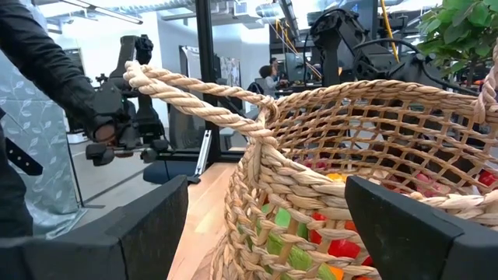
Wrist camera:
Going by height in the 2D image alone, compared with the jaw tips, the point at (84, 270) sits lower.
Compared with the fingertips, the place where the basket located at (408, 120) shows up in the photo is higher.
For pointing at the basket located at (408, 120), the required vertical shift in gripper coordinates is down.
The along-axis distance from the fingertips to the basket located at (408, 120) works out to 260 mm.
